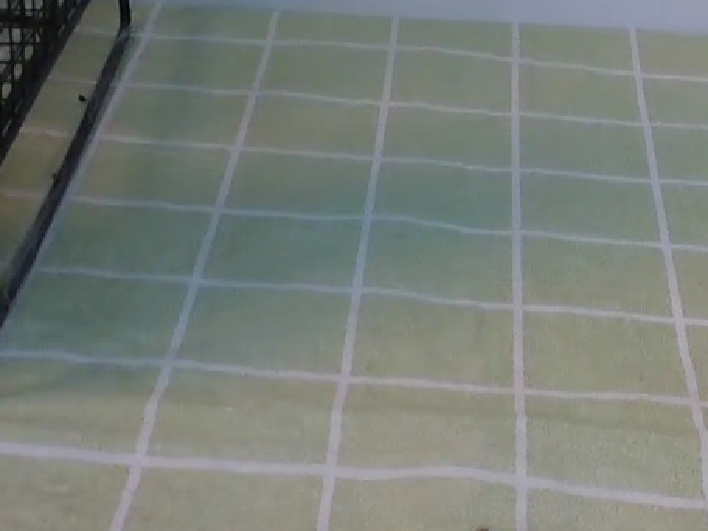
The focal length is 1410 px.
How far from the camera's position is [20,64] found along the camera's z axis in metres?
0.473

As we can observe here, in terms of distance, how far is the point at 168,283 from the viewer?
1.382ft

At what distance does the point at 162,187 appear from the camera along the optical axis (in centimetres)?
46.7

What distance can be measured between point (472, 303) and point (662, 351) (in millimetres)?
58

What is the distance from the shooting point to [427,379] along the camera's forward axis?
0.388 meters

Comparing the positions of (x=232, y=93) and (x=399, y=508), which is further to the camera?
(x=232, y=93)

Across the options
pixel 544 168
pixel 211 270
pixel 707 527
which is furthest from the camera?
pixel 544 168

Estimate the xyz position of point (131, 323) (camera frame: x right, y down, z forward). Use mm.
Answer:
(-63, 17, 405)

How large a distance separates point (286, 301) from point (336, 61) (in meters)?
0.157

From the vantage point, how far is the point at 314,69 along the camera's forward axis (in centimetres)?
53.8

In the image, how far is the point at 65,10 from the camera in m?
0.478

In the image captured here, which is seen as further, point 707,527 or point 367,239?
point 367,239

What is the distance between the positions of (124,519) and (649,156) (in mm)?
242

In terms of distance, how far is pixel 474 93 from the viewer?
1.727ft

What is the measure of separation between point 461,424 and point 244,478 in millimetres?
60

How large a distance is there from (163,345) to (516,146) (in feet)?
0.532

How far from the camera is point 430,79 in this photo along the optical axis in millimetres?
535

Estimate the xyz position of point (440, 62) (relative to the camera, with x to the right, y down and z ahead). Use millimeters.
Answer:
(34, -79, 547)

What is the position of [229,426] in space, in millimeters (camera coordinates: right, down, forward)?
(-33, 42, 370)

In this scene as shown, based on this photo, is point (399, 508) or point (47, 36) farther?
point (47, 36)

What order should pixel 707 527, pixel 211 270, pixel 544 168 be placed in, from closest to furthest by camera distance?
pixel 707 527 < pixel 211 270 < pixel 544 168

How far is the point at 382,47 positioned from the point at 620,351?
202mm

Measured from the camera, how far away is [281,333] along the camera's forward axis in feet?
1.324
